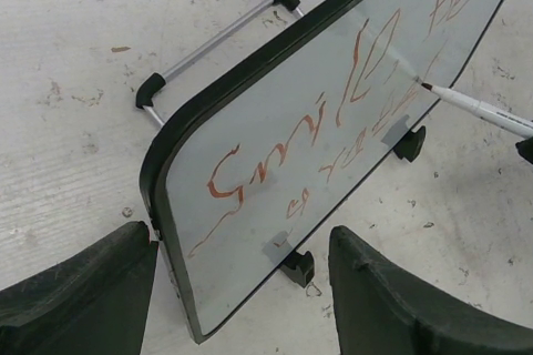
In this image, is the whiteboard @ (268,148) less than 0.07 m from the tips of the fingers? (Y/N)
Y

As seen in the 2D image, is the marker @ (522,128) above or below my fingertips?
In the 2D image, the marker @ (522,128) is above the fingertips.

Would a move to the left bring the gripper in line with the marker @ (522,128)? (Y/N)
N

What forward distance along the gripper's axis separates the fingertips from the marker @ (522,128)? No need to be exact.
About 12 cm along the axis.

